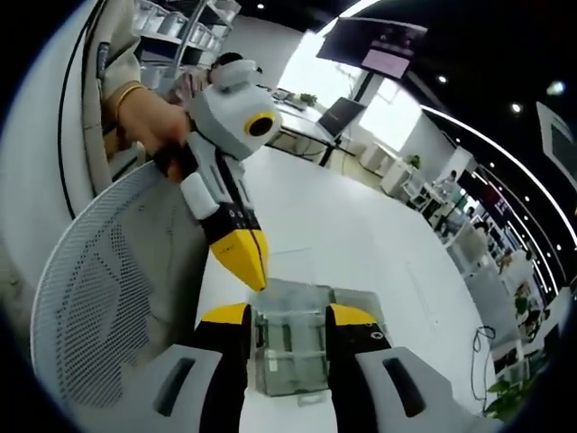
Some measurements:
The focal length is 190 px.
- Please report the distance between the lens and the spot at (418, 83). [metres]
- 3.039 metres
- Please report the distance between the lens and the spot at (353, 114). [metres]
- 0.740 metres
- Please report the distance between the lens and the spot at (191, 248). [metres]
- 0.276 metres
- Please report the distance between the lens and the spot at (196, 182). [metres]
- 0.118 metres
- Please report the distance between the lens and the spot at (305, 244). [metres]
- 0.406 metres
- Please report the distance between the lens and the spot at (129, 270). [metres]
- 0.148 metres
